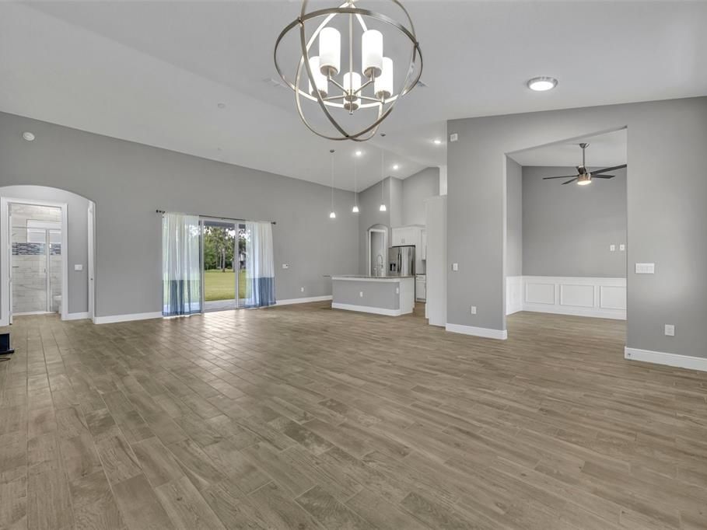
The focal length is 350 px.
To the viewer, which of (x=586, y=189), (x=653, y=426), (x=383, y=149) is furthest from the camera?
(x=383, y=149)

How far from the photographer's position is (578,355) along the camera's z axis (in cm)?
410

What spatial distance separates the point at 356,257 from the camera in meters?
11.0

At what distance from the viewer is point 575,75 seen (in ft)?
11.6

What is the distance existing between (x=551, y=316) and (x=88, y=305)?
9534 mm

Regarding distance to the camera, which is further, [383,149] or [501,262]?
[383,149]

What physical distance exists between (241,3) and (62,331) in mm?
5831

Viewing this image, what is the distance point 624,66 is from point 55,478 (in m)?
5.37

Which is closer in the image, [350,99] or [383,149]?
[350,99]

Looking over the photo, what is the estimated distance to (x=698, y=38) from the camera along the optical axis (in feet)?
8.98

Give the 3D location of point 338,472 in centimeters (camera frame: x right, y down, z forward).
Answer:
(-8, 112, 187)

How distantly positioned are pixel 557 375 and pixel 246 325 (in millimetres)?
4918

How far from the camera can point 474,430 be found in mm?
2300

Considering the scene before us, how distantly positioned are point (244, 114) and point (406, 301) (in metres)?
4.88

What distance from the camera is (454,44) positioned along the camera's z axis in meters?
3.25

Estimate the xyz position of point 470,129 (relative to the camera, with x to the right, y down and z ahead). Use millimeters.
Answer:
(1812, -2081, 5226)

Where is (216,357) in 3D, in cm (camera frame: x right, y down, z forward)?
(-161, 110, 415)

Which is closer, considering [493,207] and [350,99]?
[350,99]

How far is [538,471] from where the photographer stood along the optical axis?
1.83m

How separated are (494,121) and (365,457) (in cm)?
484

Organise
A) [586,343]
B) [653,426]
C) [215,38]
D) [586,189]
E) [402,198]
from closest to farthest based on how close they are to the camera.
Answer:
[653,426], [215,38], [586,343], [586,189], [402,198]

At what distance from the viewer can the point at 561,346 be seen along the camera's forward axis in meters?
4.56

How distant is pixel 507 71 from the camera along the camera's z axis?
3.64 m
